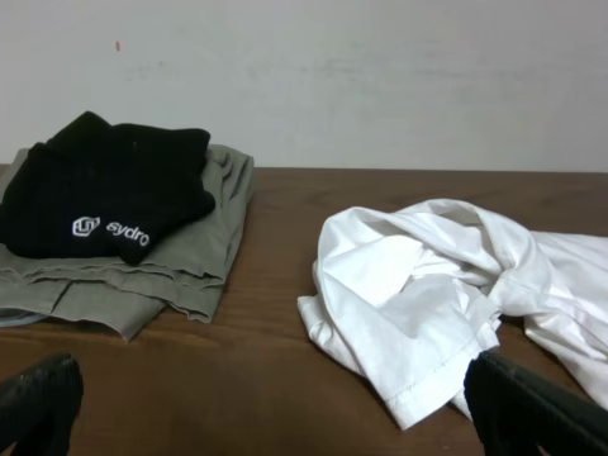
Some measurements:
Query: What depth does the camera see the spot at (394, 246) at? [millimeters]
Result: about 344 millimeters
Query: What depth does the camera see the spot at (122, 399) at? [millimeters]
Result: about 270 millimeters
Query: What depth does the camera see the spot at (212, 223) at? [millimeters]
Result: about 402 millimeters
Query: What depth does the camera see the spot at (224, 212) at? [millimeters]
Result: about 428 millimeters
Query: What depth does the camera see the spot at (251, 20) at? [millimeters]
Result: about 513 millimeters
